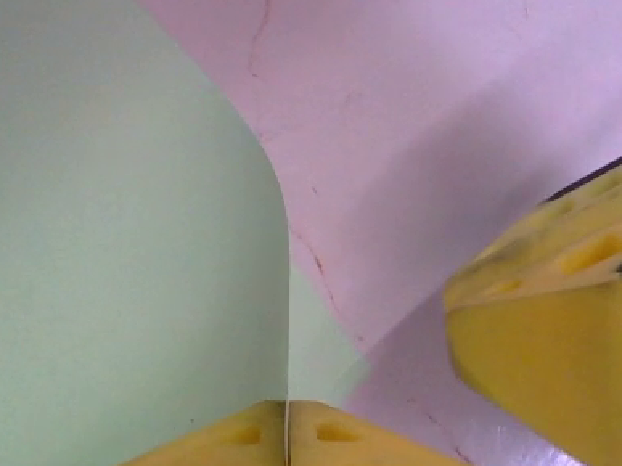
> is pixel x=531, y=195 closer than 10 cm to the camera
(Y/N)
N.
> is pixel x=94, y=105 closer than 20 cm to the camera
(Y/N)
Y.
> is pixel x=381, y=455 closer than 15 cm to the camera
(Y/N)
Y.
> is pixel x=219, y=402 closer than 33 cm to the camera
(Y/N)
Y.
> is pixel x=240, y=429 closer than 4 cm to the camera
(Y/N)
N.
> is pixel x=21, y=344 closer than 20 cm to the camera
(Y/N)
Y.
